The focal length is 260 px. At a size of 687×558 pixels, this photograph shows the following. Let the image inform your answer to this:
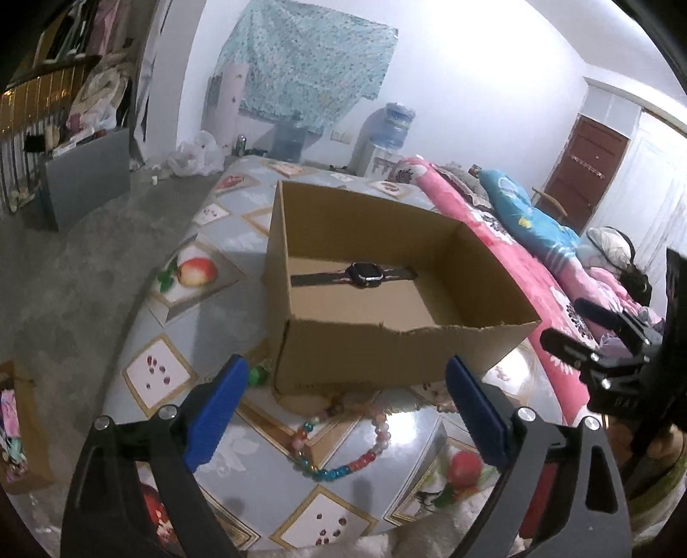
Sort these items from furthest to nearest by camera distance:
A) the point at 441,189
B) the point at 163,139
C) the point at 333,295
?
the point at 163,139 > the point at 441,189 > the point at 333,295

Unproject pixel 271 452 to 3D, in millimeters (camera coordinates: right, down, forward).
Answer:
(-62, 138, 186)

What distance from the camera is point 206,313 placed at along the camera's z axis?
262 mm

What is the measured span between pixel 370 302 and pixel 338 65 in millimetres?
2119

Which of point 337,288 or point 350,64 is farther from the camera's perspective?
point 350,64

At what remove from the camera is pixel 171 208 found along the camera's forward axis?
3.647 ft

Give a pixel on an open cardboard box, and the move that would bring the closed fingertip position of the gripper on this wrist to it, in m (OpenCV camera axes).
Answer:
(387,356), offset (0.035, 0.020, 0.074)

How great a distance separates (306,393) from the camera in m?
0.235

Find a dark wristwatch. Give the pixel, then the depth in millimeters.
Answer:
(363,274), 372 millimeters

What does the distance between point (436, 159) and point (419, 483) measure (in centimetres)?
249.4

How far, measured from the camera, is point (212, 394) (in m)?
0.076

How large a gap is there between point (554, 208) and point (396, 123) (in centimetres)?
150.4

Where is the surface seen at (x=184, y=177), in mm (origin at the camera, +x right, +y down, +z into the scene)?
(-1025, -720, 1365)

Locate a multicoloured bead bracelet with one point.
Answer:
[344,451]

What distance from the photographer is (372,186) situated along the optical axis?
69.7cm

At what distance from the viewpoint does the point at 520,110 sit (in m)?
1.723

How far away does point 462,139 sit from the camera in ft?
6.502

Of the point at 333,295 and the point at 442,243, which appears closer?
the point at 333,295

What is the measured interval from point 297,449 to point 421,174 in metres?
0.958

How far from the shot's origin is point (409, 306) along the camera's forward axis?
37.1cm
